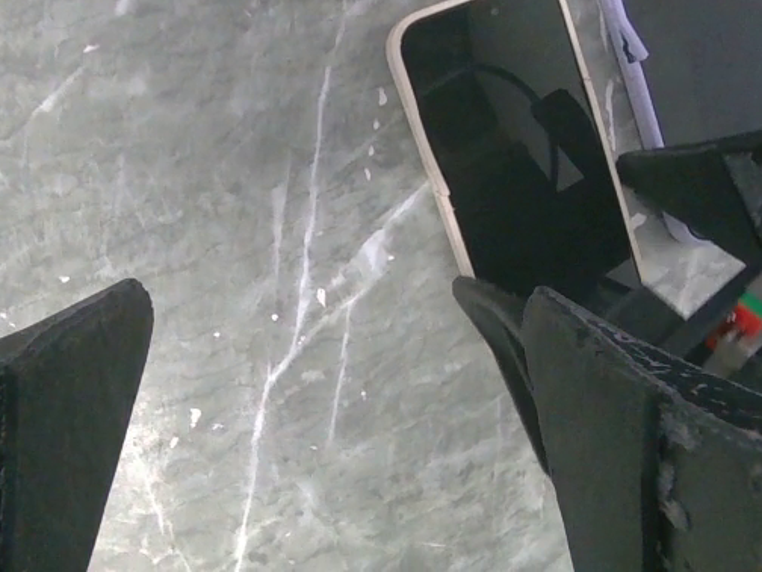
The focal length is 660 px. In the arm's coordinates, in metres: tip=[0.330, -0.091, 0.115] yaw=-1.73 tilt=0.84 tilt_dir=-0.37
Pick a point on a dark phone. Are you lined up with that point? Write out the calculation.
Dark phone: pixel (489, 56)
Going straight down, the gripper lands at: (281, 236)
Offset right in the image ≈ 0.079 m
Offset up in the image ≈ 0.071 m
Image right, in the arm's axes = (cos(yaw), sin(yaw)) = (cos(-1.73), sin(-1.73)) = (-0.159, -0.987)
Image up, in the arm's axes = (-sin(yaw), cos(yaw)) = (0.987, -0.159)
Move = offset right × image right + offset up × image up = 0.079 × (-0.159, -0.987) + 0.071 × (0.987, -0.159) = (0.058, -0.089) m
Goal = tip + move = (0.330, -0.091) + (0.058, -0.089) = (0.388, -0.180) m
Length of the move = √(0.058² + (-0.089)²) = 0.106 m
Lined up (within 0.02 m)? 0.106 ≥ 0.02, so no
